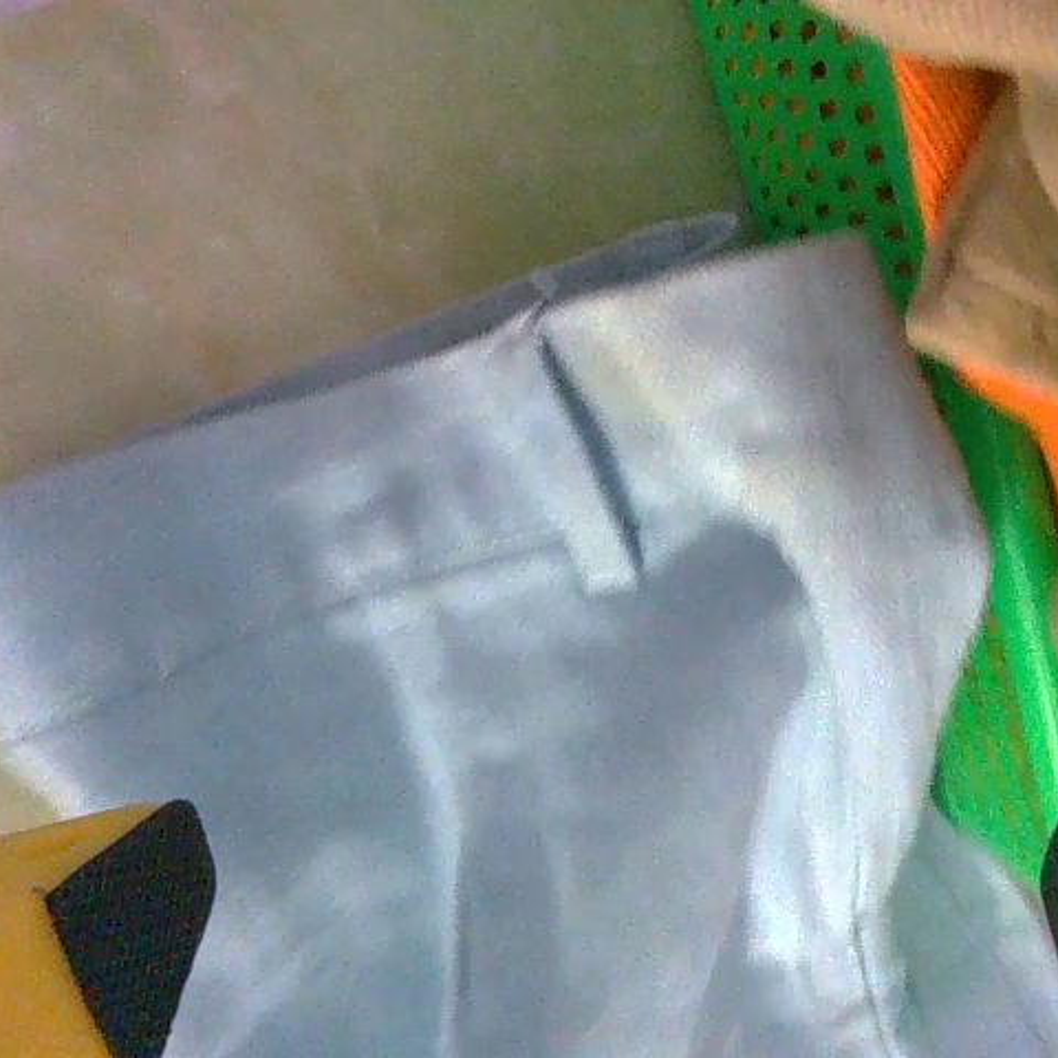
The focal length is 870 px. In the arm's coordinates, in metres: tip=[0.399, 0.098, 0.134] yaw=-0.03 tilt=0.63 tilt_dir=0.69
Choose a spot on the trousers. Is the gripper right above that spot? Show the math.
Trousers: pixel (463, 662)
Going straight down, the gripper lands at: (412, 631)
Error right in the picture ≈ 0.010 m
Error up in the picture ≈ -0.008 m
Picture right, in the arm's axes = (cos(yaw), sin(yaw)) = (cos(-0.03), sin(-0.03)) = (1.000, -0.030)
Picture up, in the arm's axes = (-sin(yaw), cos(yaw)) = (0.030, 1.000)
Move = error right · picture right + error up · picture up = 0.010 · (1.000, -0.030) + (-0.008) · (0.030, 1.000) = (0.010, -0.008) m
Target = tip + move = (0.399, 0.098) + (0.010, -0.008) = (0.409, 0.090) m
Distance to move = √(0.010² + (-0.008)²) = 0.013 m
Lined up (within 0.02 m)? 0.013 < 0.02, so yes
